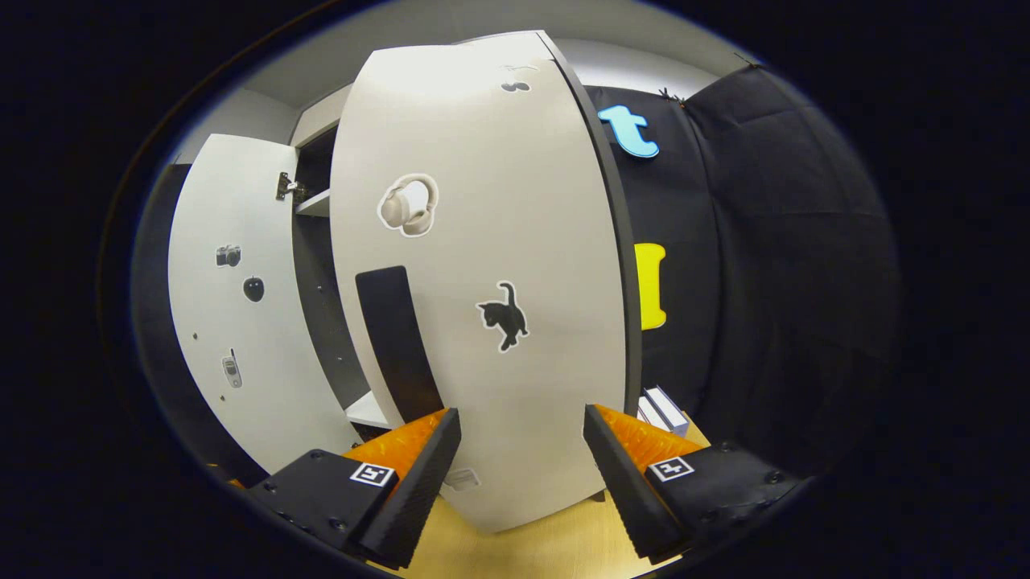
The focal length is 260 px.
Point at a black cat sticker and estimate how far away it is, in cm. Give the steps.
Position in the image: (504, 315)
Edges: (484, 325), (521, 309)
Size in pixels = √((521 − 484)² + (325 − 309)²) = 40 px
Actual size ≈ 3.9 cm
Depth = focal length × actual size ÷ size in pixels = 260 × 3.9 ÷ 40 = 25.4 cm
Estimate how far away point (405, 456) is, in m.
0.081
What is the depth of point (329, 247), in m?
0.410
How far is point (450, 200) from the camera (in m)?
0.223
